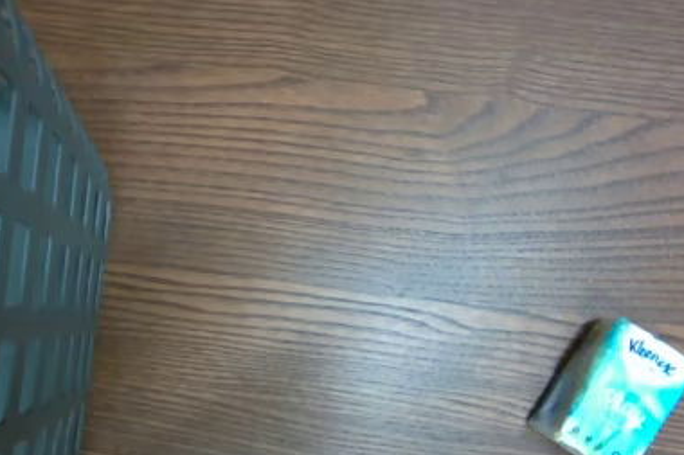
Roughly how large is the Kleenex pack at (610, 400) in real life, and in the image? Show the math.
True size ≈ 7.5 cm
Endpoints: (575, 453), (653, 337)
Size in pixels = √((653 - 575)² + (453 - 337)²) = 140 px
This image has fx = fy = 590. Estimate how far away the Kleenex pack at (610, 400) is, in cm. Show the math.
Depth = focal length · true size / size in pixels = 590 · 7.5 / 140 = 31.6 cm
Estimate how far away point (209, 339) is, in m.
0.341
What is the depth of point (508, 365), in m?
0.337
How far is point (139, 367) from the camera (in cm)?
34.2
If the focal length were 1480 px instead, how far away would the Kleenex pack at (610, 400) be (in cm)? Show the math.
Depth = focal length · true size / size in pixels = 1480 · 7.5 / 140 = 79.3 cm
